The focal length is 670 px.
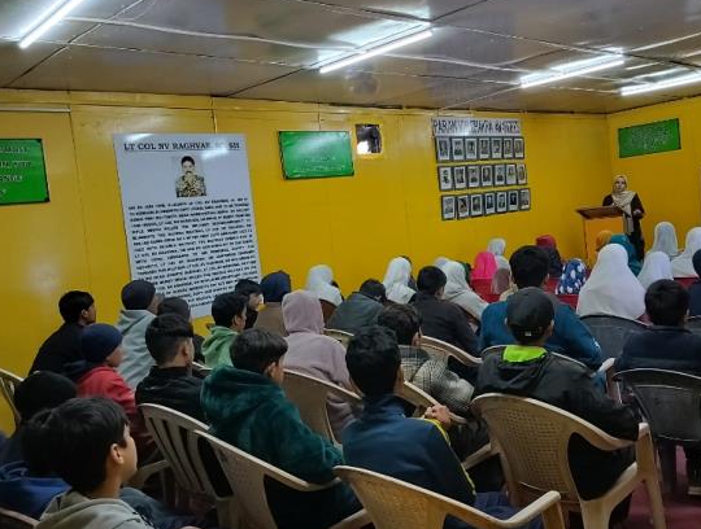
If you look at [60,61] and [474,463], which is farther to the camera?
[60,61]

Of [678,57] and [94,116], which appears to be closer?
[94,116]

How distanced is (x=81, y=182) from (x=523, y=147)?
625cm

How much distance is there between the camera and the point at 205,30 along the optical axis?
13.8 ft

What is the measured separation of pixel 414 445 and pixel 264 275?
4739 mm

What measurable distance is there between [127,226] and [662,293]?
172 inches

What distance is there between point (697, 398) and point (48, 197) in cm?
473

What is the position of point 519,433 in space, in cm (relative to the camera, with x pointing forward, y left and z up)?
(237, -60, -60)

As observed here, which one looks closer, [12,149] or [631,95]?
[12,149]

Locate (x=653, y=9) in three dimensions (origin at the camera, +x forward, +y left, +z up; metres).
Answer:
(4.77, -2.20, 1.86)

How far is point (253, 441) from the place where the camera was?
2301 mm

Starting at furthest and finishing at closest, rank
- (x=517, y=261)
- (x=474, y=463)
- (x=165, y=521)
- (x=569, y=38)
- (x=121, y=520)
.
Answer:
(x=569, y=38) → (x=517, y=261) → (x=474, y=463) → (x=165, y=521) → (x=121, y=520)

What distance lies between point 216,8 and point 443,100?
15.0 feet

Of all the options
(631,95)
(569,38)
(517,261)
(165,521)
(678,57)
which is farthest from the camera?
(631,95)

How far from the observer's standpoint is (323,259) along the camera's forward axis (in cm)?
705

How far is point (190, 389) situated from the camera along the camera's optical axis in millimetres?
2849

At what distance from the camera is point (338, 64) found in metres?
5.48

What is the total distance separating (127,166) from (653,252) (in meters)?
4.45

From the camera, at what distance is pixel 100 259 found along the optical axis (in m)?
5.54

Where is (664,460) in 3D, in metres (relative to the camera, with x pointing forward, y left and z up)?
(3.18, -1.50, -0.94)

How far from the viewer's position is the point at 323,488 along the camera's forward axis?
2247 mm

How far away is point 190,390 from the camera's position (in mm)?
2843

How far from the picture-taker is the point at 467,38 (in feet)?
16.7
